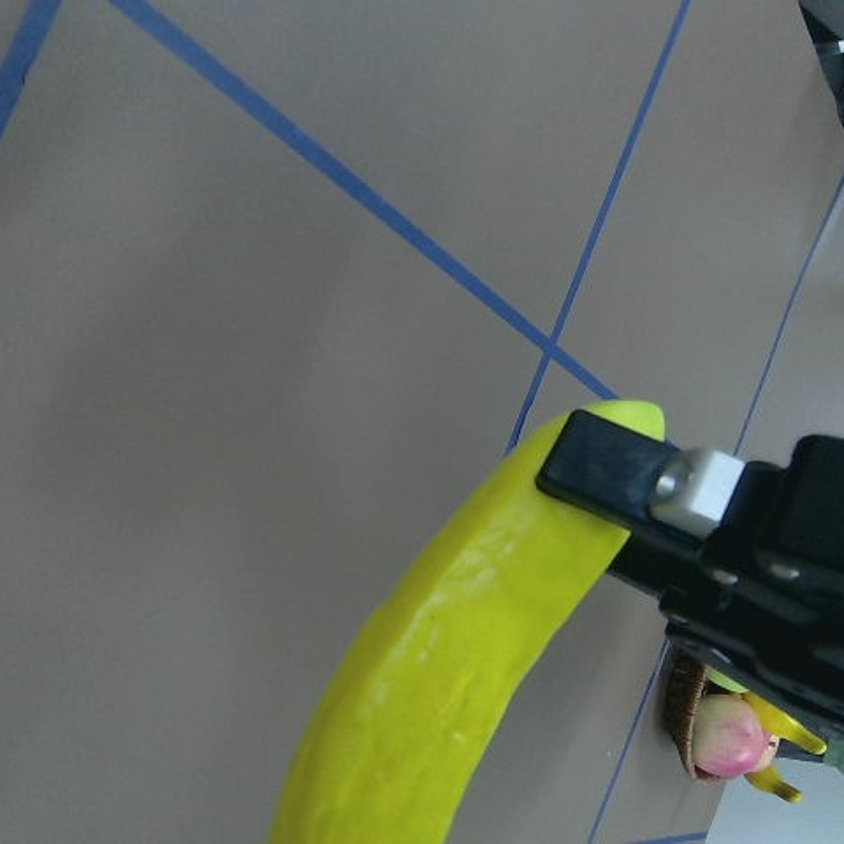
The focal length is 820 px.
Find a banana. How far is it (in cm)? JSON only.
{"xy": [410, 711], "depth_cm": 17.9}
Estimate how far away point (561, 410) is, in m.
0.60
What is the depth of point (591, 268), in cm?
58.1
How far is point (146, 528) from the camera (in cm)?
37.8
